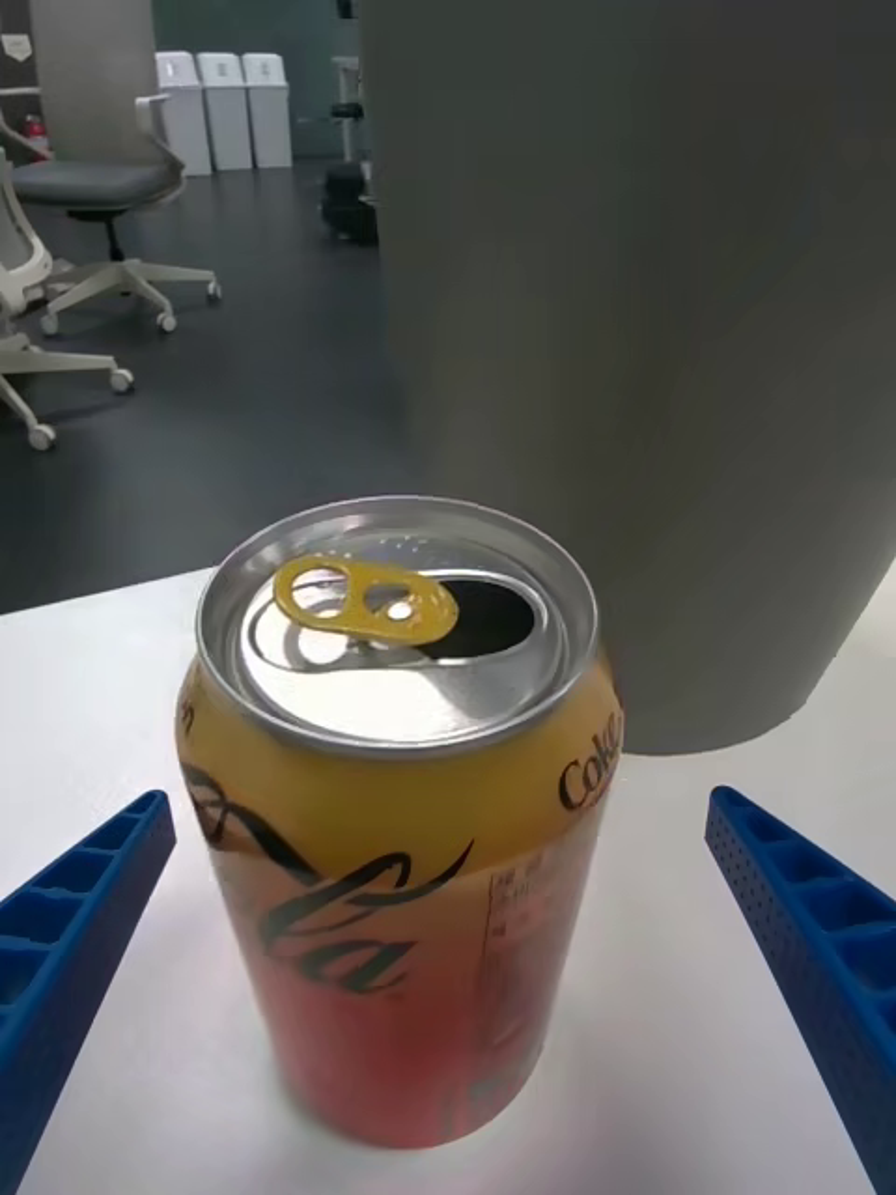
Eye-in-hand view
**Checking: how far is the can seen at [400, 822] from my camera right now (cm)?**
8.5 centimeters

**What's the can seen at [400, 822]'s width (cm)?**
5.8 centimeters

